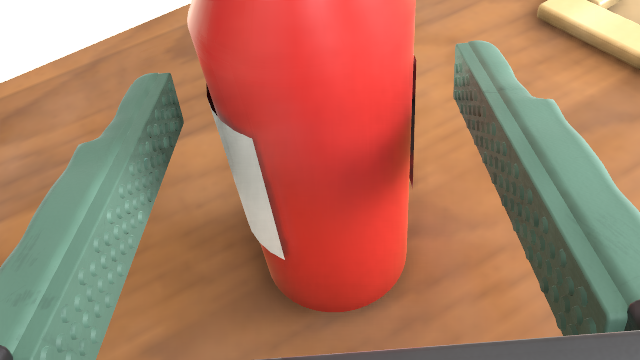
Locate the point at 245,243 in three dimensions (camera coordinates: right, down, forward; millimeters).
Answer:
(-28, 23, 209)

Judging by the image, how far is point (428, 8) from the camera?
299 millimetres

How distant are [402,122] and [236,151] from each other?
0.041 metres

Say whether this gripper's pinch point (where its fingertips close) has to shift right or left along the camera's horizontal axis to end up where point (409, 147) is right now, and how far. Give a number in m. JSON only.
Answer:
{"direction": "right", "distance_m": 0.026}

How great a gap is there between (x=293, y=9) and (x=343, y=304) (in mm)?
105

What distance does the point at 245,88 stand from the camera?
0.119 m

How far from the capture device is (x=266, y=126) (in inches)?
4.93

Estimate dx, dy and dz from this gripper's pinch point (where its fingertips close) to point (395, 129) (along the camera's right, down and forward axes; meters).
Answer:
(0.020, 0.016, -0.029)

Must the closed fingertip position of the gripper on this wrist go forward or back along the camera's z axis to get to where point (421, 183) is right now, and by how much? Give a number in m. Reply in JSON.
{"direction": "forward", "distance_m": 0.054}

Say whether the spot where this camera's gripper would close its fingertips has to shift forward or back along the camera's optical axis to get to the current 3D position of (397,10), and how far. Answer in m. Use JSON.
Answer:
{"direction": "back", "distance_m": 0.049}

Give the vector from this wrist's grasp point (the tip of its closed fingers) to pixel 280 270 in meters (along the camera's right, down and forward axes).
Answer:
(-0.011, 0.057, 0.013)

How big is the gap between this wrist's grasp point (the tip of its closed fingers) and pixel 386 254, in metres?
0.056

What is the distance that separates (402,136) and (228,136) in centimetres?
4.3

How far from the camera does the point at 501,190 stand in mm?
125

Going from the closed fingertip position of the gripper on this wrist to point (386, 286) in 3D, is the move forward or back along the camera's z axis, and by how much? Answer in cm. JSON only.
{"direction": "forward", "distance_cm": 2.1}

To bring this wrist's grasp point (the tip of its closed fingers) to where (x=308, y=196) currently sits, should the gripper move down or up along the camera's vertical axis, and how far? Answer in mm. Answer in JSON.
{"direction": "down", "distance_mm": 32}

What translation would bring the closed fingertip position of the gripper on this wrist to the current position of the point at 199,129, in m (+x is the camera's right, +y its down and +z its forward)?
(-0.052, 0.005, 0.088)

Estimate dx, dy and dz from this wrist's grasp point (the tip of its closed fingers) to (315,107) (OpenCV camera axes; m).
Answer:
(0.001, 0.013, -0.047)

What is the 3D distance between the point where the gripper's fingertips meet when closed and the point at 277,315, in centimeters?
7.8

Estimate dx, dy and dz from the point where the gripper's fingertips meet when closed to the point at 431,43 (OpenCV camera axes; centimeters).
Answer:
(5.7, -3.9, 11.2)
